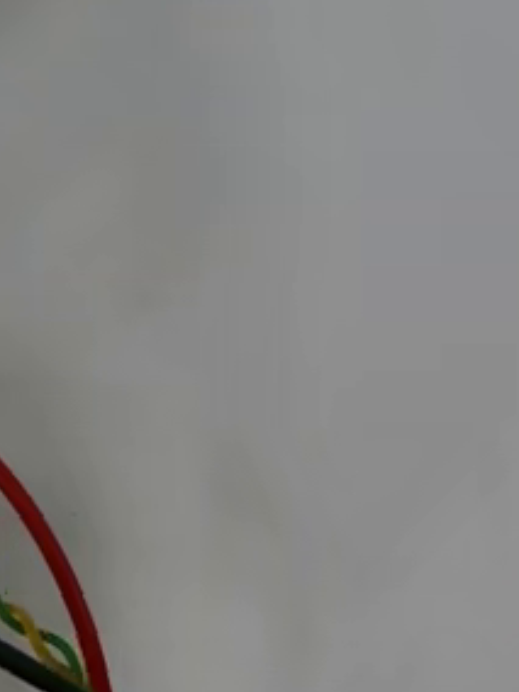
What's the depth to pixel (18,103), in metres? Just the number.
=> 0.107
What's the z-distance of pixel (327,149) from the camera, in metres? Just the number.
=> 0.113
What distance is pixel (118,164) from the camera at, in metres? Just the number.
=> 0.110
